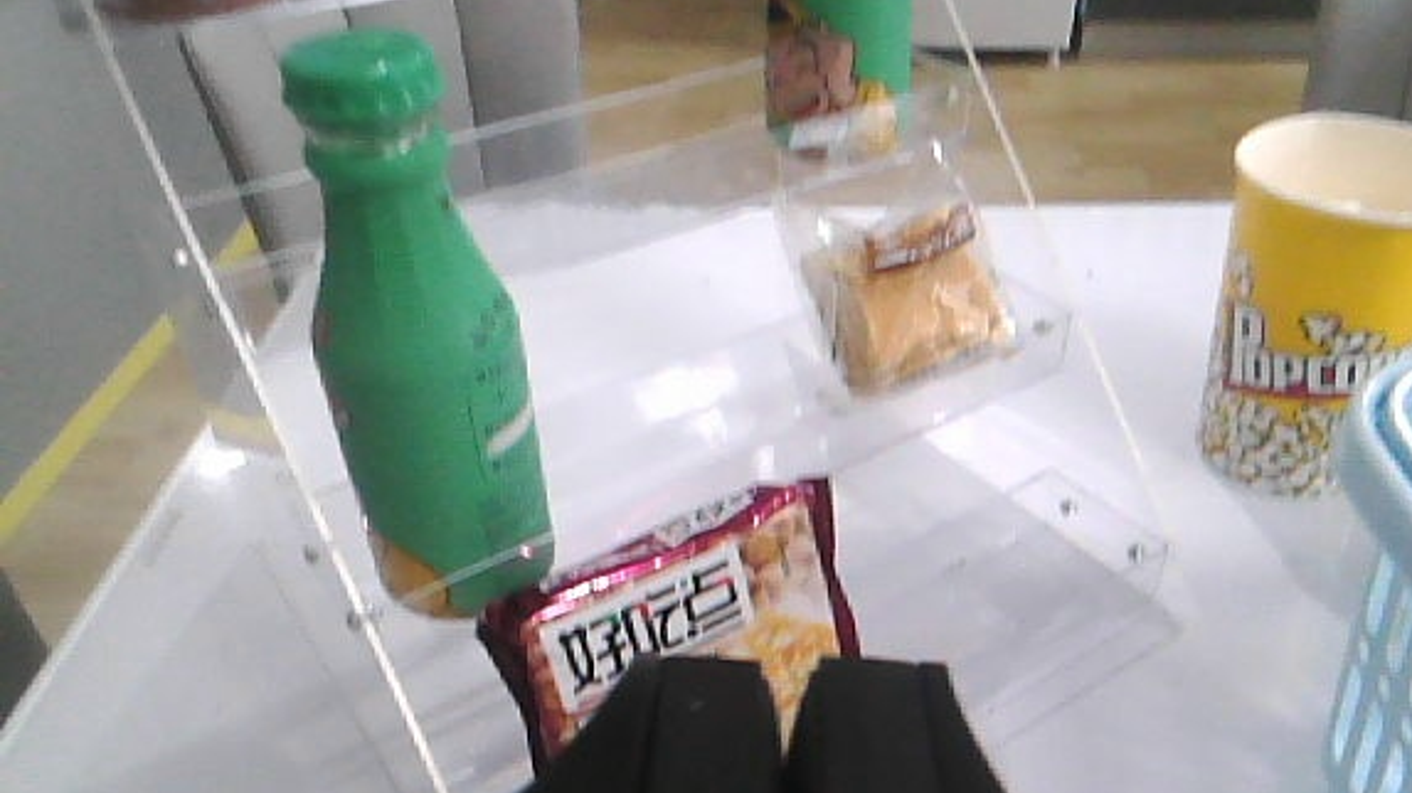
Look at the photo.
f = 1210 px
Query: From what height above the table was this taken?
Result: ~0.418 meters
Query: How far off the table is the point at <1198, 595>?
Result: ~0.000 meters
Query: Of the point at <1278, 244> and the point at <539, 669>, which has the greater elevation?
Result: the point at <1278, 244>
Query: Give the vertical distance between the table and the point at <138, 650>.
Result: ~0.000 meters
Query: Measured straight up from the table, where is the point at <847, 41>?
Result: ~0.245 meters
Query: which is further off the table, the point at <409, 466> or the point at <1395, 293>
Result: the point at <409, 466>
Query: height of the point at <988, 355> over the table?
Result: ~0.118 meters
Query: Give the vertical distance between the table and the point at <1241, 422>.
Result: ~0.041 meters
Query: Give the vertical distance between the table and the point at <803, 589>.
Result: ~0.094 meters
